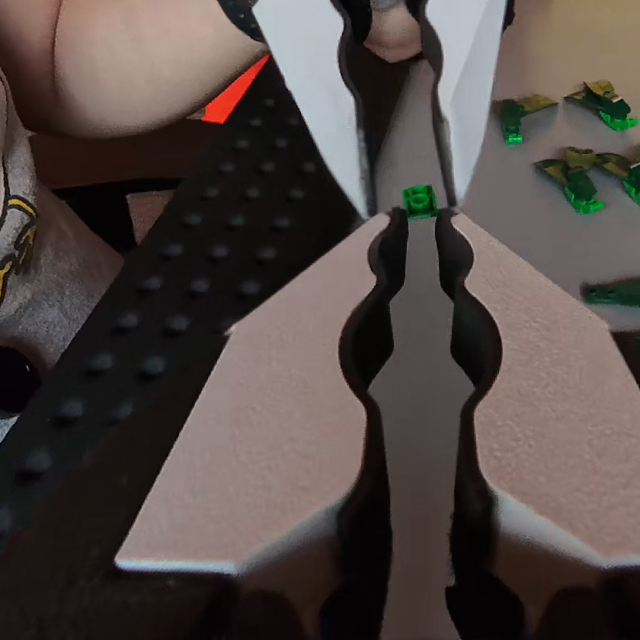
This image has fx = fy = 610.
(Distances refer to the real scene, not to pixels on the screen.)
line length the spot at (x=316, y=251) to the spot at (x=25, y=486):
5.5 inches
which nearer the spot at (x=25, y=486) vs the spot at (x=552, y=23):
The spot at (x=25, y=486)
more distant: the spot at (x=542, y=303) or the spot at (x=446, y=135):
The spot at (x=446, y=135)
the spot at (x=316, y=251) distance from lens:
11.4 inches
Euclidean distance the spot at (x=147, y=379) to the spot at (x=552, y=23):
14.7 inches
the spot at (x=147, y=379) camera range:
10.2 inches
the spot at (x=542, y=303) to the spot at (x=446, y=135) straight line:
2.8 inches
